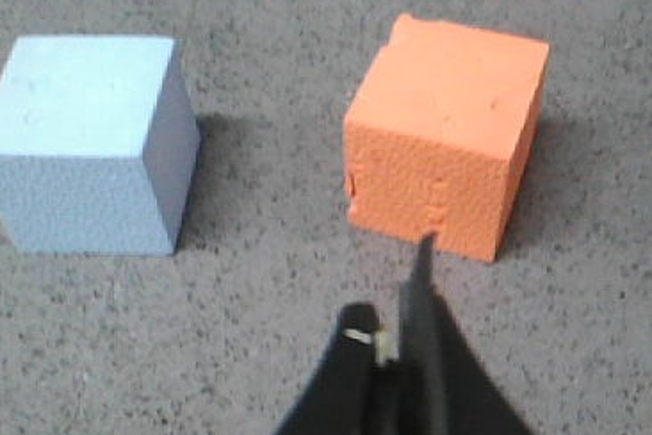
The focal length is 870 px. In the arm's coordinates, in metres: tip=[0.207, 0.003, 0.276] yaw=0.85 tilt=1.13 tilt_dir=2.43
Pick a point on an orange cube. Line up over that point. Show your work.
Orange cube: pixel (442, 116)
Spot straight below the gripper: below the image
Error right in the image ≈ 0.013 m
Error up in the image ≈ 0.153 m
Image right, in the arm's axes = (cos(yaw), sin(yaw)) = (cos(0.85), sin(0.85)) = (0.660, 0.751)
Image up, in the arm's axes = (-sin(yaw), cos(yaw)) = (-0.751, 0.660)
Move = error right × image right + error up × image up = 0.013 × (0.660, 0.751) + 0.153 × (-0.751, 0.660) = (-0.106, 0.111) m
Target = tip + move = (0.207, 0.003) + (-0.106, 0.111) = (0.101, 0.114) m
Distance to move = √((-0.106)² + 0.111²) = 0.153 m
Lined up before the move (within 0.02 m)? 0.153 ≥ 0.02, so no
